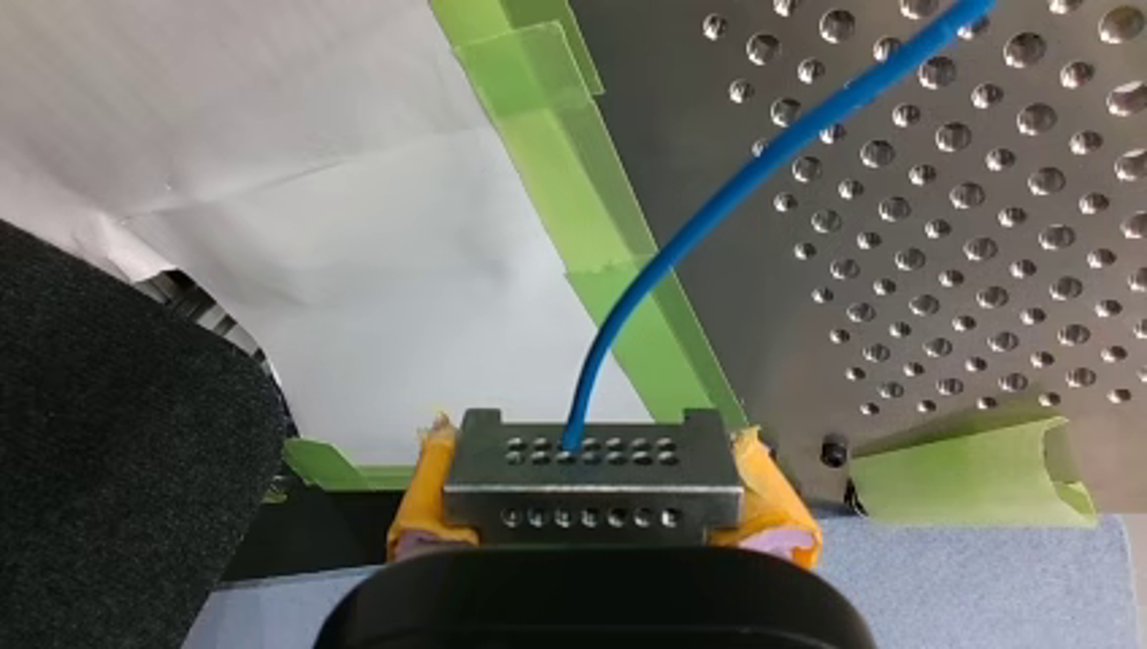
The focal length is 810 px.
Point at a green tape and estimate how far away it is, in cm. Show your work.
Position in the image: (969, 479)
Opposite edges: (853, 471), (1048, 471)
Size in pixels = 1048 − 853 = 195 px
Actual size ≈ 7.3 cm
Distance from the camera = focal length × actual size ÷ size in pixels = 810 × 7.3 ÷ 195 = 30.3 cm
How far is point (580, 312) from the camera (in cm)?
32.8
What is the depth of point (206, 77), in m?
0.32
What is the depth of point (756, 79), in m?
0.23
